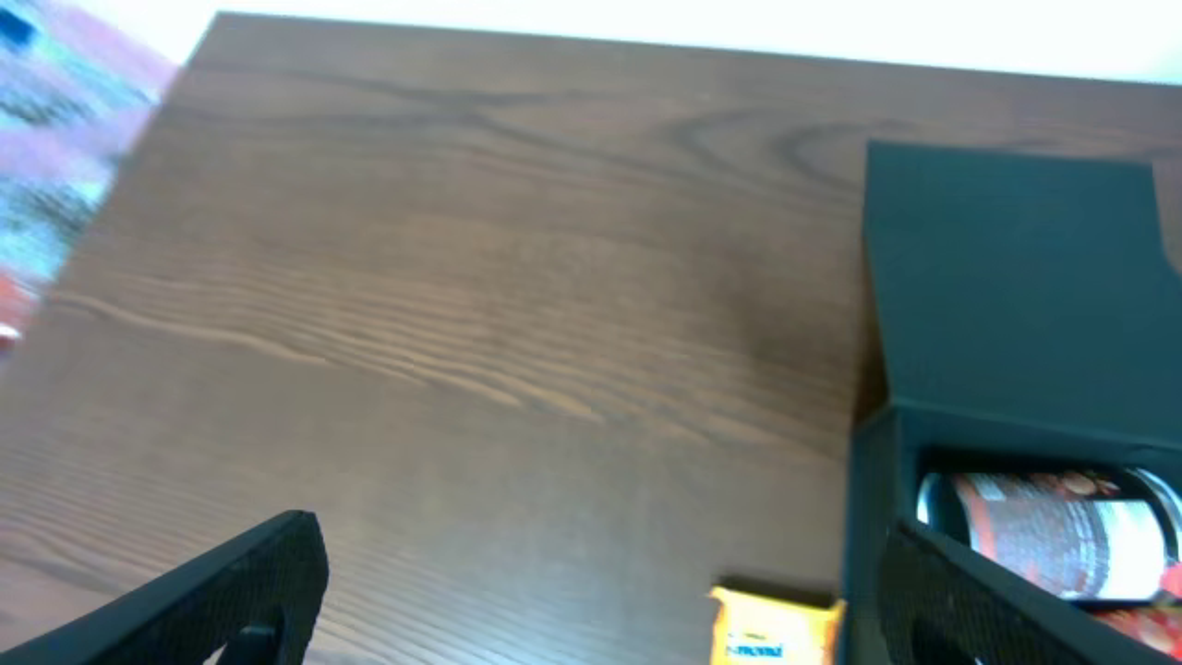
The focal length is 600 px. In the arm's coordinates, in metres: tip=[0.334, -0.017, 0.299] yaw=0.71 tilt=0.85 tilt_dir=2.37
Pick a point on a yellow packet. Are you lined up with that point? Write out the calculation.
Yellow packet: at (769, 630)
Going straight down, the gripper lands at: (638, 570)
Error right in the image ≈ 0.074 m
Error up in the image ≈ -0.032 m
Image right, in the arm's axes = (cos(yaw), sin(yaw)) = (cos(0.71), sin(0.71)) = (0.758, 0.652)
Image up, in the arm's axes = (-sin(yaw), cos(yaw)) = (-0.652, 0.758)
Move = error right × image right + error up × image up = 0.074 × (0.758, 0.652) + (-0.032) × (-0.652, 0.758) = (0.077, 0.024) m
New position = tip + move = (0.334, -0.017) + (0.077, 0.024) = (0.411, 0.007) m
Length of the move = √(0.077² + 0.024²) = 0.081 m
Lined up (within 0.02 m)? 0.081 ≥ 0.02, so no
